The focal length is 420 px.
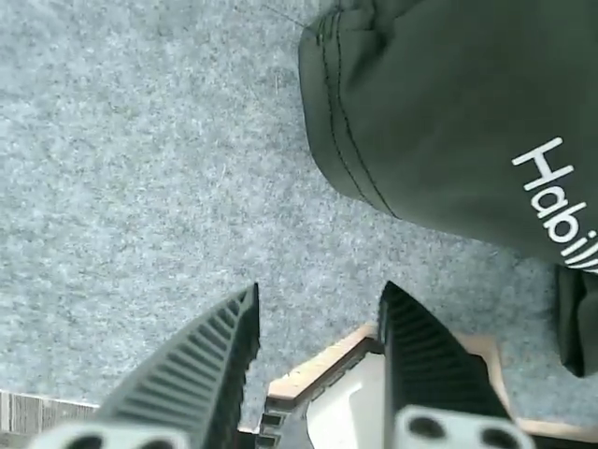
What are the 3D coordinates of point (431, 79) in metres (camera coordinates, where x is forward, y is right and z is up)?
(0.172, 0.055, 0.059)

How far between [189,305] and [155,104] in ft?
0.323

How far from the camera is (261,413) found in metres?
0.246

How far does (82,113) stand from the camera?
0.175 metres

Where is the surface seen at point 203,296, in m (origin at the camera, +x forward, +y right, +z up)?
(0.212, -0.047, -0.036)

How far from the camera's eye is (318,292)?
8.39 inches

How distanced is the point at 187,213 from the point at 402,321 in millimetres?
120

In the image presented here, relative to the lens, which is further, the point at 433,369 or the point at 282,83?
the point at 282,83

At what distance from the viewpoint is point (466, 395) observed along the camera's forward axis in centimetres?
8.3

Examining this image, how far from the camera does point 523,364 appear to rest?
238 mm

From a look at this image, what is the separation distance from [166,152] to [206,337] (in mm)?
106

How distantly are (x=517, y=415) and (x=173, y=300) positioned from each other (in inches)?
8.37

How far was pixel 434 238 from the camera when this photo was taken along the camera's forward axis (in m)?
0.204

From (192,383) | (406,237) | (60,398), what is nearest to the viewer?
(192,383)

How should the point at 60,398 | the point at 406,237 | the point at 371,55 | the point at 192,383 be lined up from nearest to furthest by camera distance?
the point at 192,383
the point at 371,55
the point at 406,237
the point at 60,398

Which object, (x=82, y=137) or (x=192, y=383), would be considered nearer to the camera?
(x=192, y=383)

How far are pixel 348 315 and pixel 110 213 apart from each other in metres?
0.125

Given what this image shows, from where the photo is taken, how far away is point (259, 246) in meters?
0.202

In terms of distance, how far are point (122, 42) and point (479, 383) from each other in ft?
0.551

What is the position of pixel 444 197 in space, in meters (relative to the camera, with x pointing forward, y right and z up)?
(0.193, 0.067, 0.013)

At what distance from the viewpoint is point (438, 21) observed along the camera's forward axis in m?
0.165

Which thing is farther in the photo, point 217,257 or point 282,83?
point 217,257

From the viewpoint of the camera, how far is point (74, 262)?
20.2 centimetres
